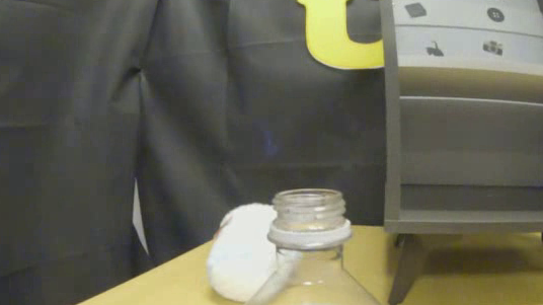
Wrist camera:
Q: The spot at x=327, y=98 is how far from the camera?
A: It's roughly 82.6 centimeters from the lens.
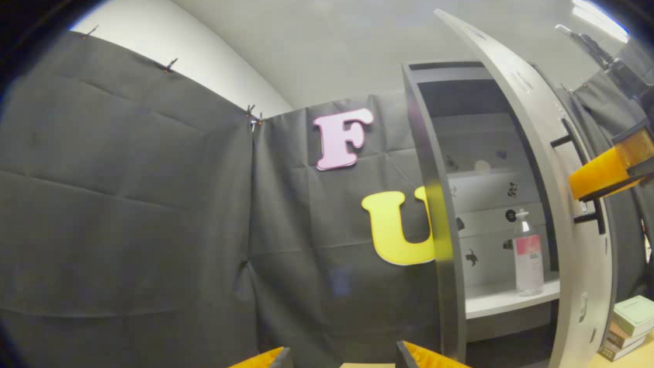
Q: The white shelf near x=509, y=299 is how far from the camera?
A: It's roughly 35.9 centimeters from the lens.
